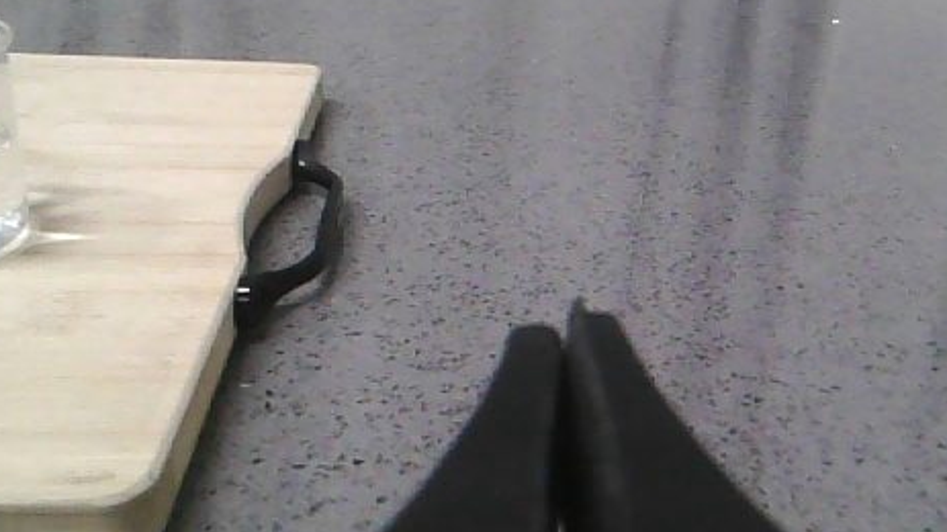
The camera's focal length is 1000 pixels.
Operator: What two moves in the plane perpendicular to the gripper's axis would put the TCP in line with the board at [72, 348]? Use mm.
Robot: 119 mm to the left; 68 mm down.
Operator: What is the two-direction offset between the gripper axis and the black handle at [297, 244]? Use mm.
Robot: 90 mm to the left; 90 mm down.
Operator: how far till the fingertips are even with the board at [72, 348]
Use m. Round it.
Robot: Around 0.11 m.
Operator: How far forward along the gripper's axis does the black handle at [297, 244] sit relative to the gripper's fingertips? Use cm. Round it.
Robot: Around 21 cm.
